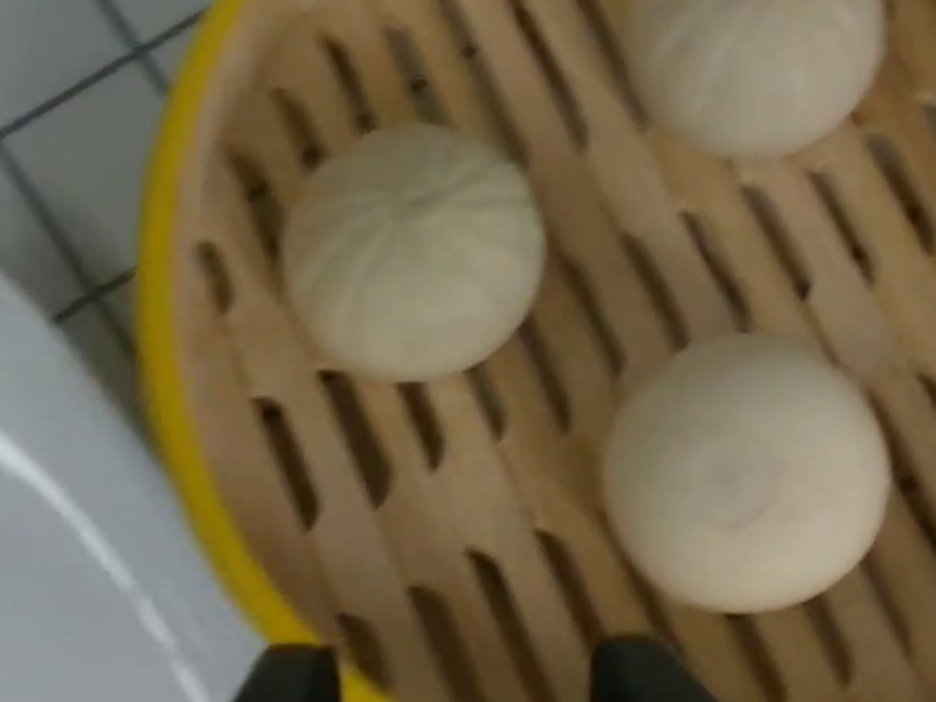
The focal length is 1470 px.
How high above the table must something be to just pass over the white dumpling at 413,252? ~2.5 inches
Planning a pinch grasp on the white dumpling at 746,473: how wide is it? ~2.0 inches
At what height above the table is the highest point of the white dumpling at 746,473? ~2.6 inches
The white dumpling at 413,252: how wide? ~2.0 inches
